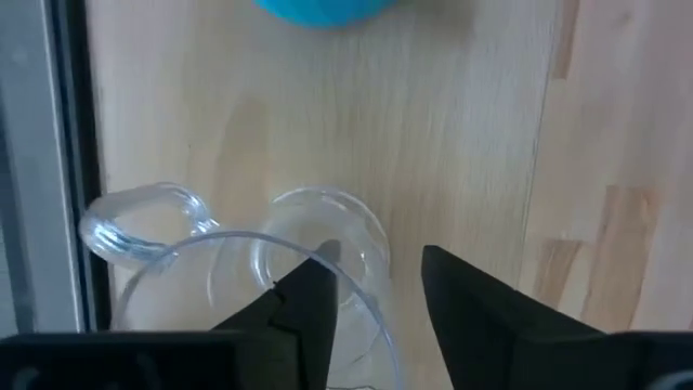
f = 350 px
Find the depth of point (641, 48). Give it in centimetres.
29.1 cm

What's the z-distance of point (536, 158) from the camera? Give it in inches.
12.4 in

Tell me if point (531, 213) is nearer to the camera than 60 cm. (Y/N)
Y

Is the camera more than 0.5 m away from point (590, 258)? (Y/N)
N

